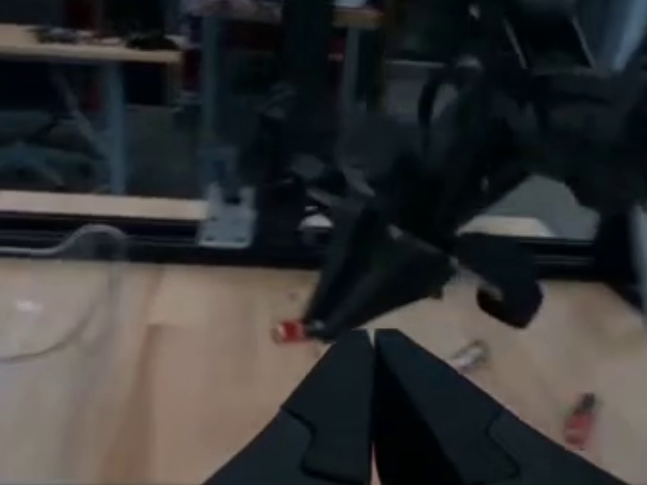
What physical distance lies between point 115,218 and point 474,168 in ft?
1.490

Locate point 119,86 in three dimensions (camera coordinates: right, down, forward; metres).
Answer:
(-0.991, -0.754, 2.974)

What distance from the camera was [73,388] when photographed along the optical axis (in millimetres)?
435

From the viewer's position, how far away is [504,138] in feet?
1.201

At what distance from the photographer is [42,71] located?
3.137 meters

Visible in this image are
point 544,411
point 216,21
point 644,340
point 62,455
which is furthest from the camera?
point 216,21

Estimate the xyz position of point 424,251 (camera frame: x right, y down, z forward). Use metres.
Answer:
(0.058, 0.005, 0.361)

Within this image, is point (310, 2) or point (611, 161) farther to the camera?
point (310, 2)

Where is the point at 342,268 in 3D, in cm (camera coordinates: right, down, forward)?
(1.1, 1.6, 38.0)

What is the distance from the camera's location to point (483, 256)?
1.084 feet

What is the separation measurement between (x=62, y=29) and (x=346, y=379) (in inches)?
136.84

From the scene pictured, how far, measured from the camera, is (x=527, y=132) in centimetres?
35.9

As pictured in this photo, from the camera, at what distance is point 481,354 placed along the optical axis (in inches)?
20.49

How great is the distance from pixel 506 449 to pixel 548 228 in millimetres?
773

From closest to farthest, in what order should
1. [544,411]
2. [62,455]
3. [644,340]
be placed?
1. [62,455]
2. [544,411]
3. [644,340]

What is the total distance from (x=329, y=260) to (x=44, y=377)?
0.230 metres

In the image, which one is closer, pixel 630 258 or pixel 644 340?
pixel 644 340

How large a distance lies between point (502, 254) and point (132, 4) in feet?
11.614

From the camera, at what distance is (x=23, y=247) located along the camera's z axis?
0.612 metres

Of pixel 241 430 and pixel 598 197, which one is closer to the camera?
pixel 598 197

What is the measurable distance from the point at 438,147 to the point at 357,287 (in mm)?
95

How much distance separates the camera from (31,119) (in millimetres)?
3299

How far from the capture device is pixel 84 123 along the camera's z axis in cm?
315.7
